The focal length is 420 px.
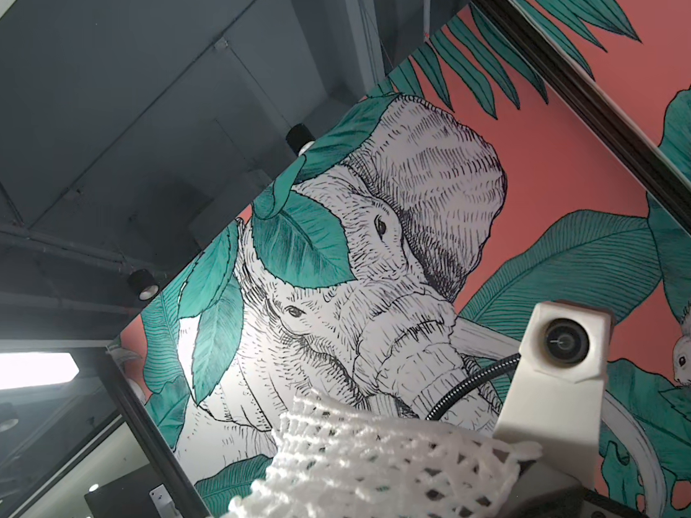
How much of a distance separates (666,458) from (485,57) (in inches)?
27.96

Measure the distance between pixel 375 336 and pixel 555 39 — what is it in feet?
1.848

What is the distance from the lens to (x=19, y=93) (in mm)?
2199

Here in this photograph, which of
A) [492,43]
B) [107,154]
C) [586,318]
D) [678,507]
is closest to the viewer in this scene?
[586,318]

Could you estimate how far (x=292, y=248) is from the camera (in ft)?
2.652

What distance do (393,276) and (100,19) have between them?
89.85 inches

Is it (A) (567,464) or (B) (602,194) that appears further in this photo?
(B) (602,194)

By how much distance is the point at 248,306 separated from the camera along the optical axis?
813 mm

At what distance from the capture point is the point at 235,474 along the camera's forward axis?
78.6 centimetres

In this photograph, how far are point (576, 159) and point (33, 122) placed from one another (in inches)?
104.48

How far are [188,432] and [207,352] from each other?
159mm

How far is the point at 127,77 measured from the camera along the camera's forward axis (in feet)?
8.239

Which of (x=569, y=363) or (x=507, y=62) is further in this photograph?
(x=507, y=62)

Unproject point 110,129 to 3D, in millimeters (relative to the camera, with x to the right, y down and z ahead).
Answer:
(-1429, -714, 2633)

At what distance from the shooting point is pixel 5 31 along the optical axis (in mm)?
2014

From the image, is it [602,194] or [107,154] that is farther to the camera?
[107,154]

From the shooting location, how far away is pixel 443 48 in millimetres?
817

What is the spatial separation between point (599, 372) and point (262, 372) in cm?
68.7

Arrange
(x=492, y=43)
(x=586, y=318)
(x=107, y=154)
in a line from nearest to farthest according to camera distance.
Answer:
(x=586, y=318) < (x=492, y=43) < (x=107, y=154)

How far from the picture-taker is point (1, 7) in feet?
4.149

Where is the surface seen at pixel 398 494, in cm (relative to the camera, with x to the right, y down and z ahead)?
(1.7, 7.0, 12.4)

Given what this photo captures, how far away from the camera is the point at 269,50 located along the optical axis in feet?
9.764

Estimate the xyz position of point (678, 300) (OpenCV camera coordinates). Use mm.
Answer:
(550, 67, 688)
